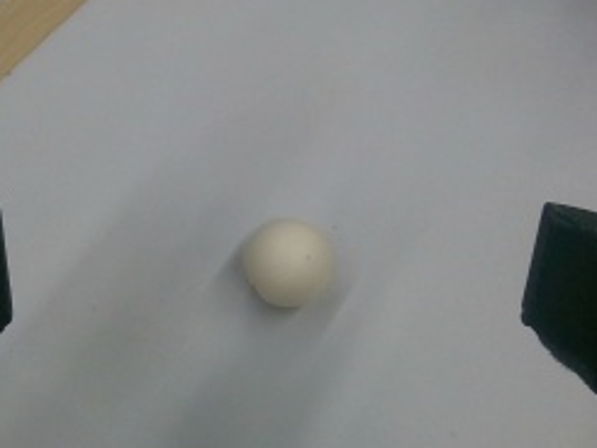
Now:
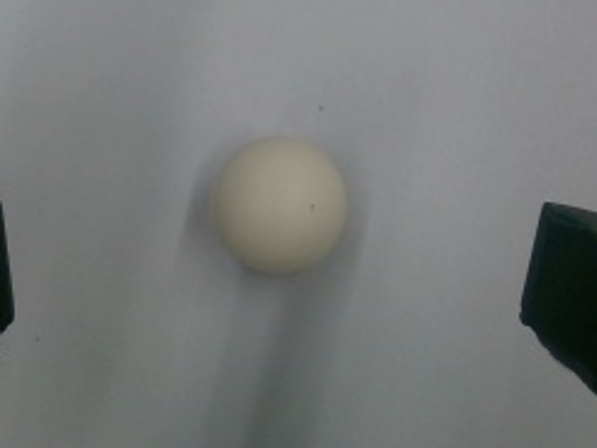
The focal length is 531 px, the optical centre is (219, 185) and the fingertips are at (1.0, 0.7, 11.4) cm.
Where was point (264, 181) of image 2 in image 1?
[276, 239]
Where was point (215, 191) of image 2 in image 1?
[244, 252]
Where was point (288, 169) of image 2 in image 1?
[293, 234]
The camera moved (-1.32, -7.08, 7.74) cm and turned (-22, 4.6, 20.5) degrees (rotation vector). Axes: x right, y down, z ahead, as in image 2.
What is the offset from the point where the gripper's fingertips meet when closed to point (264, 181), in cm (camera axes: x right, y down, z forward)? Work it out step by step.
Same point in image 1: (276, 239)
Lens distortion: small
Corrected for the turn = (276, 239) rotated by (22, -4.6, -20.5) degrees = (213, 19)
Parallax in y = 19 - 181 = -162 px
Pixels from centre = 19 - 185 = -166 px
Depth = (focal length * move down - pixels from centre * move ahead) / parallax = (531 * (-7.08) - (-166) * 7.74) / (-162) = (-3759.48 - (-1284.84)) / (-162) = -2474.64 / (-162) = 15.3 cm
Right of the camera = (x - centre x) * depth / focal length = (264 - 219) * 15.3 / 531 = 1.3 cm
Down from the camera = (y - centre y) * depth / focal length = (181 - 185) * 15.3 / 531 = -0.1 cm
Offset = (right, down, depth) - fingertips = (1.3, -0.1, 15.3) - (1.0, 0.7, 11.4) = (0.3, -0.8, 3.9) cm
Between the fingers? no
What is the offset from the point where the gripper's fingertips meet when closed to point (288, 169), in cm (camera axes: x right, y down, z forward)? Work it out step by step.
Same point in image 1: (293, 234)
Lens distortion: small
Corrected for the turn = (293, 234) rotated by (22, -4.6, -20.5) degrees = (228, 7)
Parallax in y = 7 - 169 = -162 px
Pixels from centre = 7 - 185 = -178 px
Depth = (focal length * move down - pixels from centre * move ahead) / parallax = (531 * (-7.08) - (-178) * 7.74) / (-162) = (-3759.48 - (-1377.72)) / (-162) = -2381.76 / (-162) = 14.7 cm
Right of the camera = (x - centre x) * depth / focal length = (288 - 219) * 14.7 / 531 = 1.9 cm
Down from the camera = (y - centre y) * depth / focal length = (169 - 185) * 14.7 / 531 = -0.4 cm
Offset = (right, down, depth) - fingertips = (1.9, -0.4, 14.7) - (1.0, 0.7, 11.4) = (0.9, -1.1, 3.3) cm
Between the fingers? no
